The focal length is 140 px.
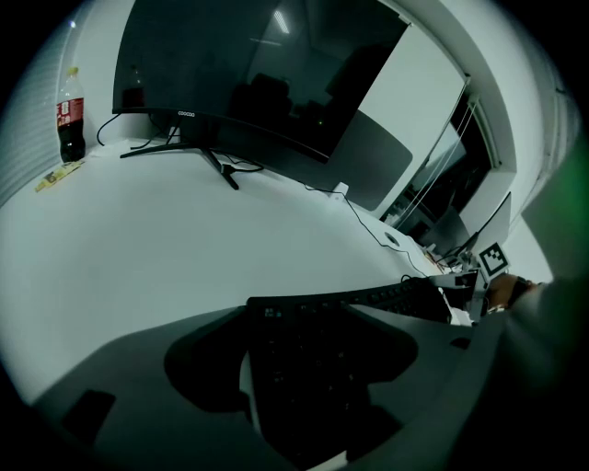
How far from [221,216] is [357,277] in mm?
220

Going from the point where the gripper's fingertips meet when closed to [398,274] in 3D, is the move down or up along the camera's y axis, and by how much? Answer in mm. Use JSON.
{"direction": "down", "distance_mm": 30}

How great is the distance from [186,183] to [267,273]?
212mm

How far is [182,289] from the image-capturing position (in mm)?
97

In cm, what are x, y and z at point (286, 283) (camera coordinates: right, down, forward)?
(-0.8, 5.1, 14.7)

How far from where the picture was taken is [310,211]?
297 millimetres

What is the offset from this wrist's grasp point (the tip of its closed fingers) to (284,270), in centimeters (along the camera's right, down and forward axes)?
(-1.8, -1.4, 4.8)

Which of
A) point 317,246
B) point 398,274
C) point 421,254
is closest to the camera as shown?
point 317,246

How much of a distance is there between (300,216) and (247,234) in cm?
11.8

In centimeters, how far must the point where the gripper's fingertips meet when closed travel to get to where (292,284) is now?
4.0

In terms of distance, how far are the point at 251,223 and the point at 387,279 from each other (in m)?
0.262

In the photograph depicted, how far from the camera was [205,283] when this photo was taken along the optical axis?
0.111 meters

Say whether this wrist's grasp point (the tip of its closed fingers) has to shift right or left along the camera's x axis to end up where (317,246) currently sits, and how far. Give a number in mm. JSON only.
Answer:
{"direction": "right", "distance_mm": 29}

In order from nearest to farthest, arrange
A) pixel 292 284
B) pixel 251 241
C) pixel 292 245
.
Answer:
pixel 292 284 < pixel 251 241 < pixel 292 245

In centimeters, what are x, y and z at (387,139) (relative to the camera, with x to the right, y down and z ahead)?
(25.9, -26.9, 29.3)

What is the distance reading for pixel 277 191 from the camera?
30.3cm

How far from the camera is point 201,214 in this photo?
0.165 m

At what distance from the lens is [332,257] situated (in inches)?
8.38

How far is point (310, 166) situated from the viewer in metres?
0.367

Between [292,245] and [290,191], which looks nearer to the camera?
[292,245]

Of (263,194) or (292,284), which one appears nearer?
(292,284)

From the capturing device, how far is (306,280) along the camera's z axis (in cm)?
16.0

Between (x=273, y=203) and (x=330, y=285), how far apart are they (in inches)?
6.92

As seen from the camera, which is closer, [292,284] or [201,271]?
[201,271]

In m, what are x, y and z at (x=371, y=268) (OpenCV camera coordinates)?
(0.143, 0.058, 0.235)

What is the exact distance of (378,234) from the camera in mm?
380

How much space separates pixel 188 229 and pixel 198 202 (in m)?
0.058
